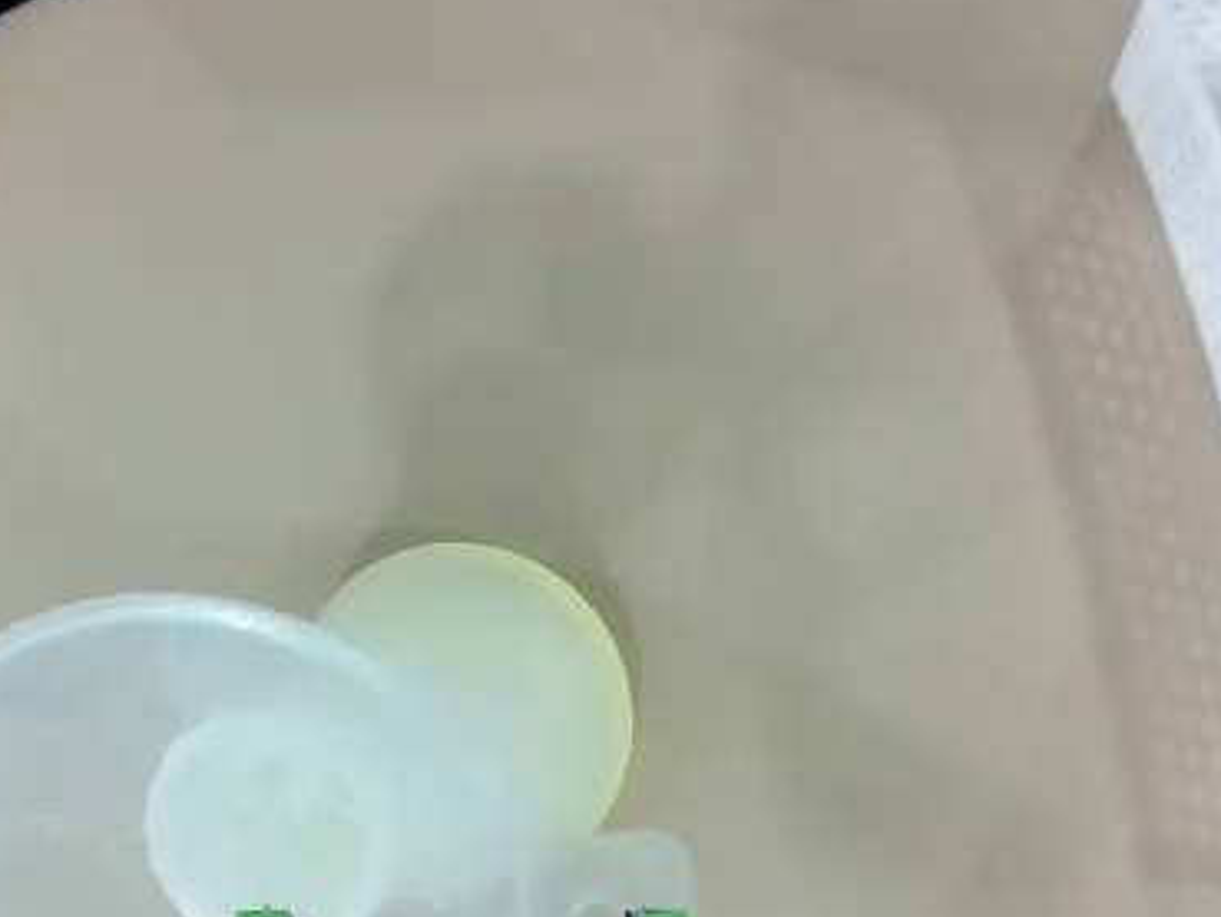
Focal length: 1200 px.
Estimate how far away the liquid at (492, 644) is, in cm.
34.7
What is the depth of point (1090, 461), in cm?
31.3
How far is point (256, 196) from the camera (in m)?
0.37
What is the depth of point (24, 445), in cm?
39.8
